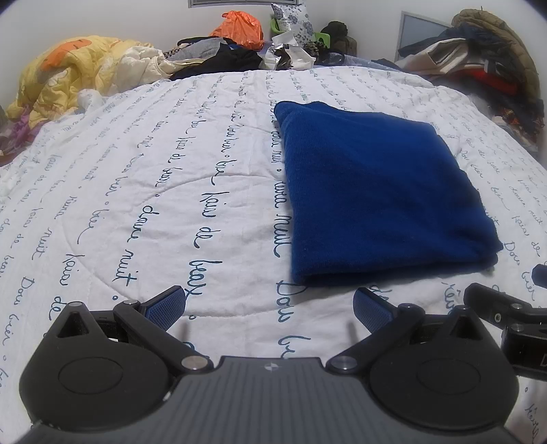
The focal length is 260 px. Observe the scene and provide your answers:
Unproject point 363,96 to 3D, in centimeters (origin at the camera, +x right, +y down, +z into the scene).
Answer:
(21.1, -29.7, 49.0)

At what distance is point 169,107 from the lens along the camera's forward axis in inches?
17.48

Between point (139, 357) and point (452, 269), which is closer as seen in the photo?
point (139, 357)

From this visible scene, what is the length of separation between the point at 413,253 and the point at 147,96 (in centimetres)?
64.8

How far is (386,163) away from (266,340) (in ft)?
0.64

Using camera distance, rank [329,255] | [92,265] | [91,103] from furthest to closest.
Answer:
[91,103]
[92,265]
[329,255]

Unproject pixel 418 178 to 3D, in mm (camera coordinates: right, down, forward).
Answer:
(147, -50, 217)

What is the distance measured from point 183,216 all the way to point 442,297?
23.3cm

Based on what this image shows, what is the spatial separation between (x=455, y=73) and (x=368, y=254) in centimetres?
175.8

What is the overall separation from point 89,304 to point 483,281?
0.34 meters

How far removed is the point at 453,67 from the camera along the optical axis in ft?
3.43

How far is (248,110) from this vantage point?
40.2 centimetres

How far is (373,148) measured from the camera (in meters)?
0.24

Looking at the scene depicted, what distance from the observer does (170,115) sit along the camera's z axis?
1.335 ft

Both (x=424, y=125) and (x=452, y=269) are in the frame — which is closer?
(x=452, y=269)

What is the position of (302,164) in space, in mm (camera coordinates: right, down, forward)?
(28, -55, 215)

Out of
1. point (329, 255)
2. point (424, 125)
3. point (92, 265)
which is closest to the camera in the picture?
point (329, 255)

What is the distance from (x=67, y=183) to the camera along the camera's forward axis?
275 mm

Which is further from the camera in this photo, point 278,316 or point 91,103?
point 91,103

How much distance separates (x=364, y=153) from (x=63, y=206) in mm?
354

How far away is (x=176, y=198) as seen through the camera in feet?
0.80

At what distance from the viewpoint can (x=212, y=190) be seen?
0.25m

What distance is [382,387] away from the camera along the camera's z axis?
1.77 inches
